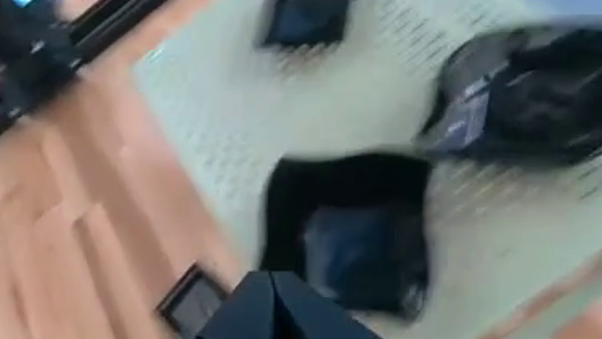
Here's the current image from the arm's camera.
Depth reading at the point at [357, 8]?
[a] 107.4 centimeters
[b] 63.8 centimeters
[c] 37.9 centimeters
c
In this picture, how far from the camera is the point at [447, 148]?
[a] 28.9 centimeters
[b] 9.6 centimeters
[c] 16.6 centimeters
a
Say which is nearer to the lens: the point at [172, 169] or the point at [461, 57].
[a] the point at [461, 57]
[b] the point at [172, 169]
a
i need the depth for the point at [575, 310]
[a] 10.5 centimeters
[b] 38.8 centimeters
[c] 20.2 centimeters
b
